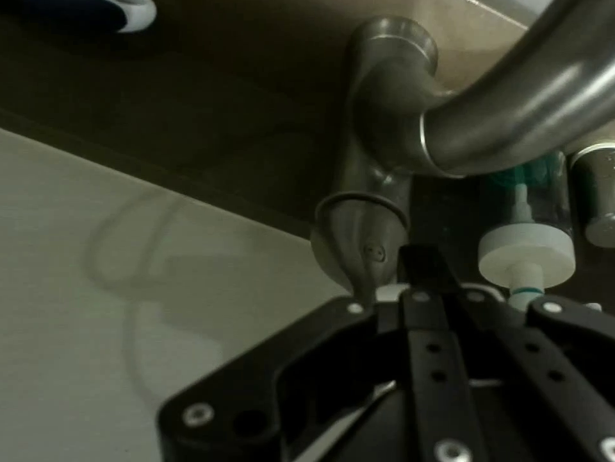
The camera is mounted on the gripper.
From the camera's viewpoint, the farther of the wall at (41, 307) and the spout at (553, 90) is the wall.
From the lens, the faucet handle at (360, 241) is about 22.0cm away.
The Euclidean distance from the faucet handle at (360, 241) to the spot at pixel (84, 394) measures 18.0cm.
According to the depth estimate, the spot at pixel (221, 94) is 35.8cm from the camera.
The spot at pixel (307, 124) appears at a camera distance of 37.1cm.
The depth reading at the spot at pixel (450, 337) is 10.0cm.
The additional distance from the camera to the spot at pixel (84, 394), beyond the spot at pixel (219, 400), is 18.2cm.
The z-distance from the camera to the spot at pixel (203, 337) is 30.3cm.
